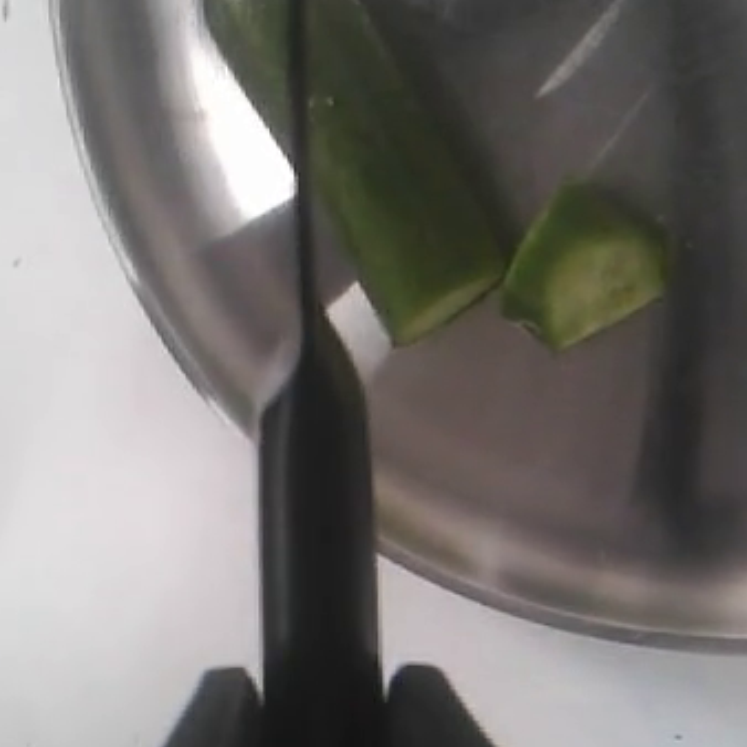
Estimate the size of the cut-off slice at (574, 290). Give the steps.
Actual span ≈ 3.0 cm
Edge pixels: (541, 340), (631, 208)
Apparent span = √((631 − 541)² + (340 − 208)²) = 160 px
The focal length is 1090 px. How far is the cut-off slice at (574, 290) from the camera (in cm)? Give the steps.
Distance = focal length × actual span ÷ apparent span = 1090 × 3.0 ÷ 160 = 20.4 cm
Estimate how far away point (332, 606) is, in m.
0.110
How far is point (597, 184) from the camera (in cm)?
21.1
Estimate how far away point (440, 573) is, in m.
0.243
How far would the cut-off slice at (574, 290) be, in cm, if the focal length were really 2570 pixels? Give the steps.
Distance = focal length × actual span ÷ apparent span = 2570 × 3.0 ÷ 160 = 48.2 cm
